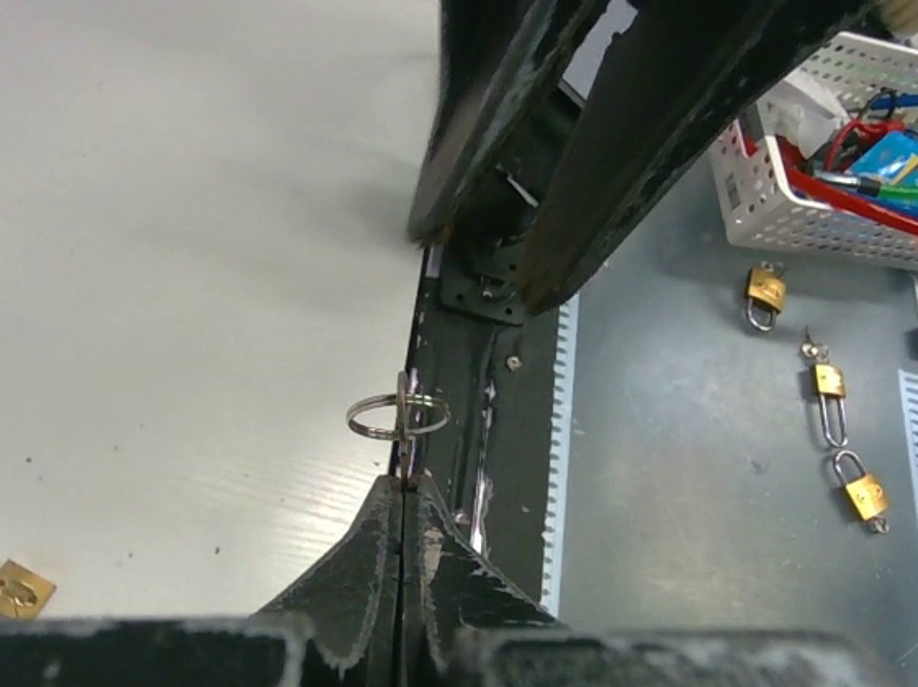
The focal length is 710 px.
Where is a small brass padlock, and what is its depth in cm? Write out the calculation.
Pixel: (868, 494)
Opposite edges: (841, 450), (886, 530)
Span in pixels = sqrt((886 - 841)**2 + (530 - 450)**2) = 92 px
Actual span ~ 7.5 cm
Distance = focal length * actual span / span in pixels = 710 * 7.5 / 92 = 57.9 cm
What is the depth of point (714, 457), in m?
0.564
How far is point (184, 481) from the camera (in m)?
0.440
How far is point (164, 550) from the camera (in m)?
0.423
